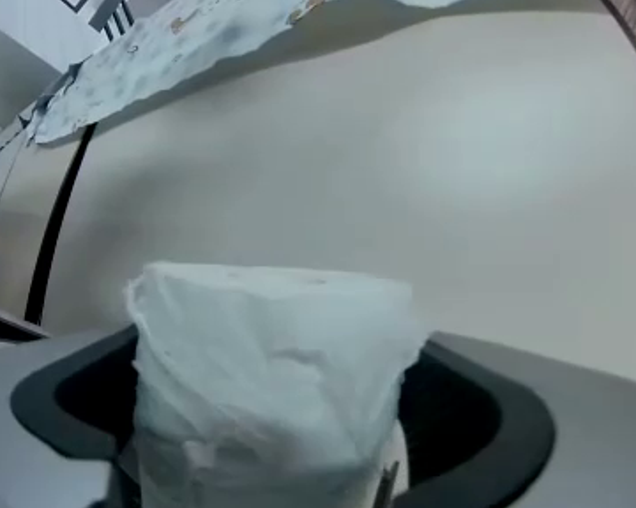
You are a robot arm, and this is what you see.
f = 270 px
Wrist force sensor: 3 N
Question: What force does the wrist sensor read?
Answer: 3 N

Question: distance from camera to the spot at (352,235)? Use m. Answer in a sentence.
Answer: Judging by eye, the spot at (352,235) is 0.192 meters from the camera.

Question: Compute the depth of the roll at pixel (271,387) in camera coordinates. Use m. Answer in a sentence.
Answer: The roll at pixel (271,387) lies at roughly 0.087 meters from the camera.

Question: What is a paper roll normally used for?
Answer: Wiping and cleaning up

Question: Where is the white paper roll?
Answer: The white paper roll is between the black jaws of the gripper.

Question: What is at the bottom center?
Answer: A white paper roll

